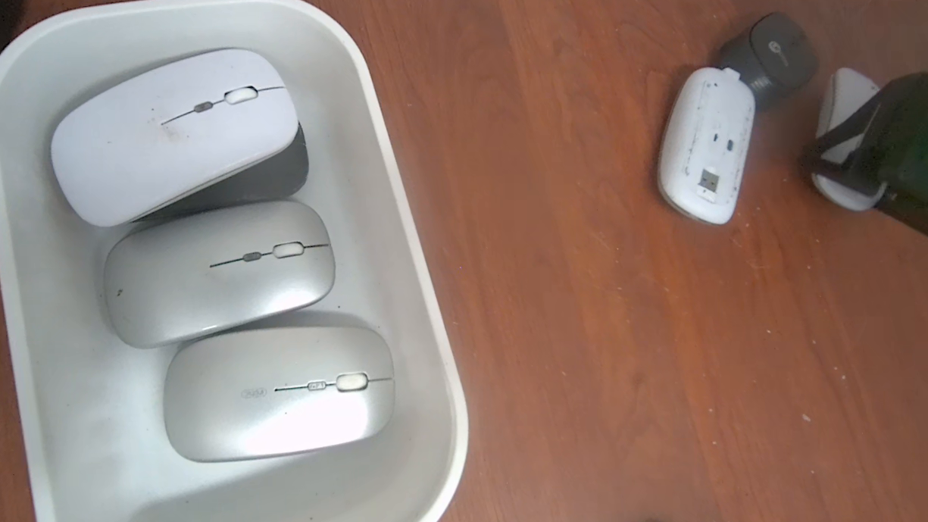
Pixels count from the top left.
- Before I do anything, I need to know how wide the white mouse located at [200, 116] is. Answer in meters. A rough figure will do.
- 0.06 meters
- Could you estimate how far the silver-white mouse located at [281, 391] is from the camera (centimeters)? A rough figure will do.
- 24 centimeters
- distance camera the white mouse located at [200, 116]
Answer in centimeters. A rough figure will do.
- 24 centimeters
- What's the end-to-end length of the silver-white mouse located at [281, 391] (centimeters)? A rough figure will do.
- 11 centimeters
